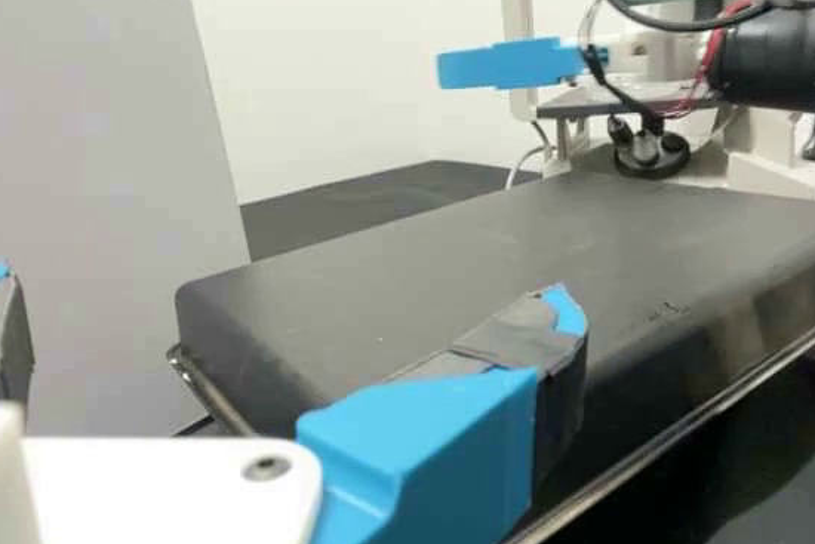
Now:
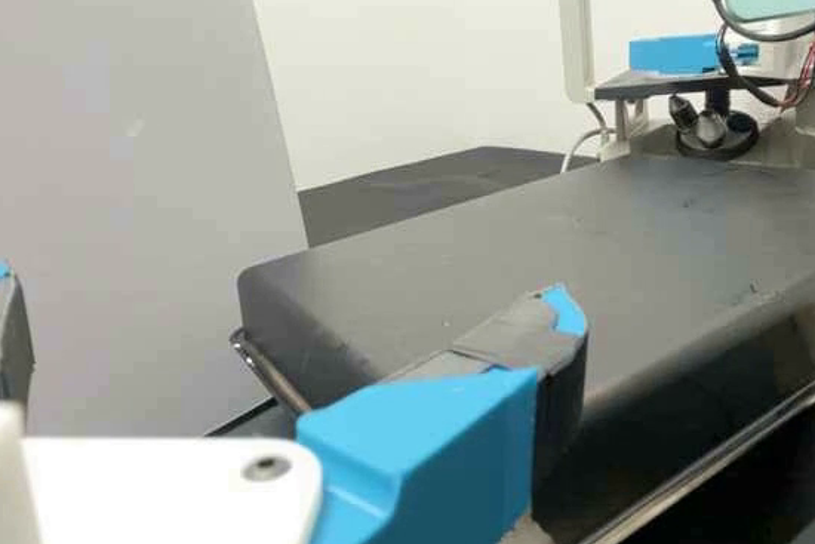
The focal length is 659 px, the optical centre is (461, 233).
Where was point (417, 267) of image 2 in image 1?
[357, 282]
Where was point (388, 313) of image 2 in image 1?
[326, 328]
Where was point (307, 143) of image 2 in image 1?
[255, 154]
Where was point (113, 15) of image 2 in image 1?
[49, 28]
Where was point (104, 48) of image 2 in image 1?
[39, 60]
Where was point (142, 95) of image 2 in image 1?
[79, 108]
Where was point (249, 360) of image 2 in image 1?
[186, 376]
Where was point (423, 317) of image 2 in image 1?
[360, 332]
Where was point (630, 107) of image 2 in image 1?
[571, 126]
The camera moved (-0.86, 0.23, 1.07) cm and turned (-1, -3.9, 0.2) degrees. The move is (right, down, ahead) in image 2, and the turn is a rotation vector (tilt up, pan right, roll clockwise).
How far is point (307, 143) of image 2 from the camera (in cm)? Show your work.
In image 1: (255, 154)
Lens distortion: small
Without the rotation = (255, 154) rotated by (1, 3.9, -0.2) degrees = (303, 145)
Disparity in x = 303 - 307 = -4 px, too small to triangulate
Depth ~ 120.9 cm
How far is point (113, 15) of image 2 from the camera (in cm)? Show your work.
In image 1: (49, 28)
Lens distortion: too large to triangulate
Depth ~ 38.4 cm
